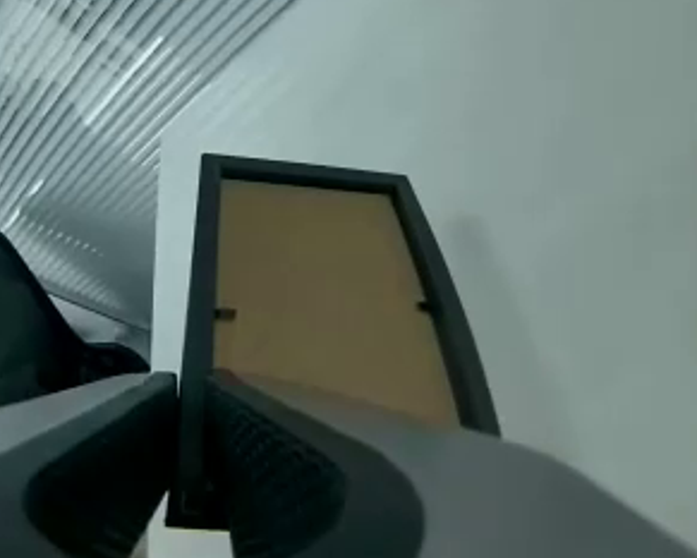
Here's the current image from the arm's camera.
Question: Work out how far pixel (324,104) is from the camera's viewpoint. Use mm. No need to be exact.
Answer: 309 mm

Question: Pixel (473,8) from pixel (104,178), distance, in mm? No need to be exact.
Answer: 616 mm

Question: what is the distance from camera to pixel (473,8) minus the distance to pixel (494,288)
Use mm. No need to be exact.
Answer: 59 mm

Question: Find the distance between pixel (453,274) and the camera. Use mm. No need to be exact.
Answer: 209 mm

Question: From the viewpoint of this shot, is pixel (104,178) under 710 mm away? True or false?
Answer: true

Question: Report the depth value at pixel (451,322). Use mm. No need to be exact.
Answer: 152 mm

